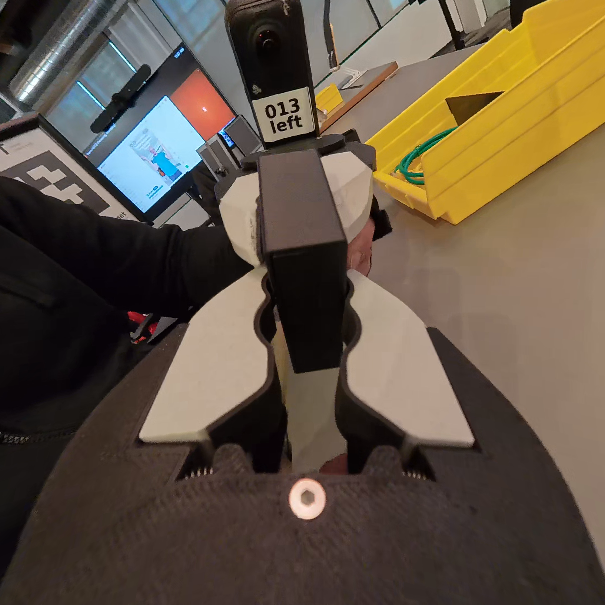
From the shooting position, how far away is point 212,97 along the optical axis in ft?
10.214

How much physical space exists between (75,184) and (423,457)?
2.848 ft

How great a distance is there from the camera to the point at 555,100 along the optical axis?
0.288 metres

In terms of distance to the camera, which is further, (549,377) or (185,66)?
(185,66)

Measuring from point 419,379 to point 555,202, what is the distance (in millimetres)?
328

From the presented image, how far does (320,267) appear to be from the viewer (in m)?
0.097

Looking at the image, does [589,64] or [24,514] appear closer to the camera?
[24,514]

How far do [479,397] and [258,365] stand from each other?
0.055 metres

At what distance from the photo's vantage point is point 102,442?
6.2cm

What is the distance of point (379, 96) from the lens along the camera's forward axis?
127.0 cm

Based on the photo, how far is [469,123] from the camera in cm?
28.8

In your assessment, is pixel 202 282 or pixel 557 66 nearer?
pixel 557 66

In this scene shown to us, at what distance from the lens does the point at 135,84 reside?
9.569 ft

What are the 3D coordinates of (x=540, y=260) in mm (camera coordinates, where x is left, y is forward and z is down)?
(-208, 257, -38)

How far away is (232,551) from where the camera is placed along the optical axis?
1.76 inches

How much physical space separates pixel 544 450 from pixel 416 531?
0.035 metres

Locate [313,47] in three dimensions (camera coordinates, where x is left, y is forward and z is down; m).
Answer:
(-0.160, 3.995, -3.506)
